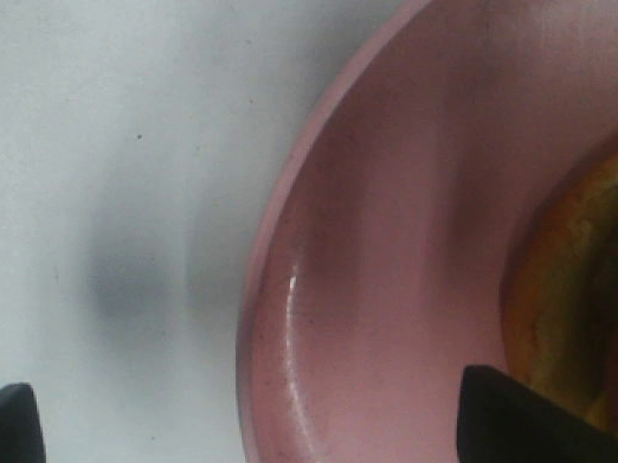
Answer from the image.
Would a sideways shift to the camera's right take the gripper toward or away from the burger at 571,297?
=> Toward.
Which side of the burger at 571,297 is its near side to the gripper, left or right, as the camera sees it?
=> Left.
